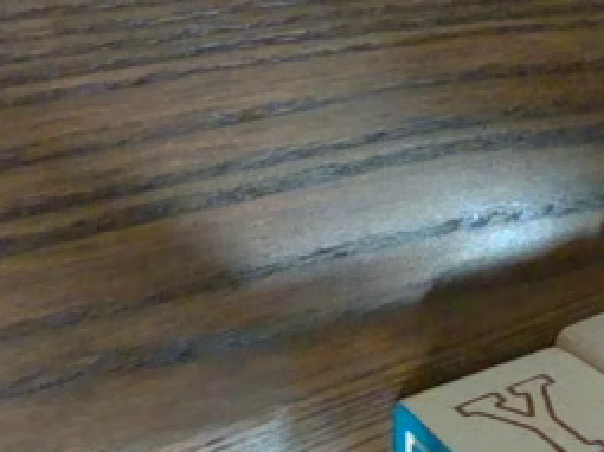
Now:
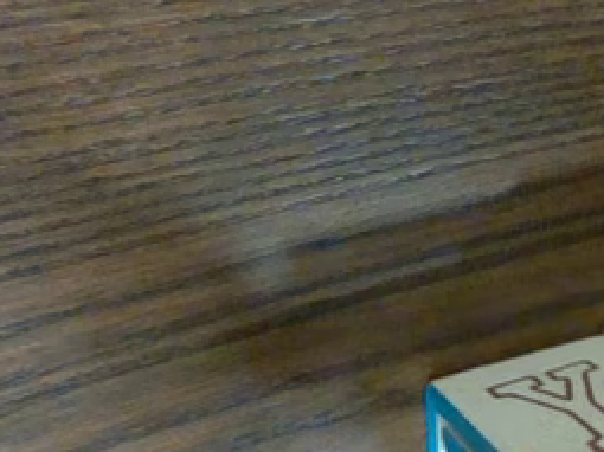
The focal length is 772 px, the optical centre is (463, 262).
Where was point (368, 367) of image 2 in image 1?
[83, 322]
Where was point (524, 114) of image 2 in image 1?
[273, 13]
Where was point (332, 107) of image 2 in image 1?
out of view
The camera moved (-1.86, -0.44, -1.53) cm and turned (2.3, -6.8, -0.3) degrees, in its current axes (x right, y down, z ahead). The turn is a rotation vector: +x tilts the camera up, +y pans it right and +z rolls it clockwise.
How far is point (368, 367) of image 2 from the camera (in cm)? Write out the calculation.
In image 1: (83, 322)
Lens distortion: small
With the camera's turn undone = (83, 322) rotated by (-2.3, 6.8, 0.3) degrees = (189, 348)
Disparity in x = 189 - 368 = -179 px
Pixels from centre = 189 - 463 = -274 px
Depth = (focal length * move right - pixels from centre * move ahead) / disparity = (772 * (-1.86) - (-274) * (-1.53)) / (-179) = (-1435.92 - 419.22) / (-179) = -1855.14 / (-179) = 10.4 cm
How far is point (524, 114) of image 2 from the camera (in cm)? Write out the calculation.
In image 1: (273, 13)
Lens distortion: small
With the camera's turn undone = (273, 13) rotated by (-2.3, 6.8, 0.3) degrees = (371, 51)
Disparity in x = 371 - 524 = -153 px
Pixels from centre = 371 - 463 = -92 px
Depth = (focal length * move right - pixels from centre * move ahead) / disparity = (772 * (-1.86) - (-92) * (-1.53)) / (-153) = (-1435.92 - 140.76) / (-153) = -1576.68 / (-153) = 10.3 cm
